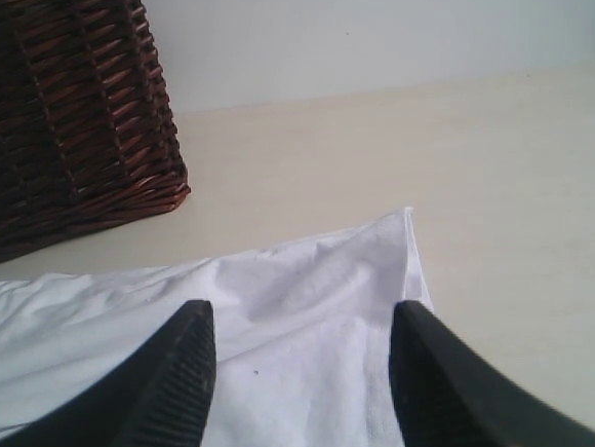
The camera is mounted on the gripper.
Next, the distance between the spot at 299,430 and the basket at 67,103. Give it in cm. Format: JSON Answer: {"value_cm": 29.9}
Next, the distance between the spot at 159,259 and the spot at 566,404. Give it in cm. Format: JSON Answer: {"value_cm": 31.0}
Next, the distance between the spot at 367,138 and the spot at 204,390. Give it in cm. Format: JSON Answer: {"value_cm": 48.1}
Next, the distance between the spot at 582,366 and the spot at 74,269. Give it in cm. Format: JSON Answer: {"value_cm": 38.2}
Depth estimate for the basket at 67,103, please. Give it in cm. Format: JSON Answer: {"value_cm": 40.0}
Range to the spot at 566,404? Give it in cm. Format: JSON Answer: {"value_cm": 29.1}
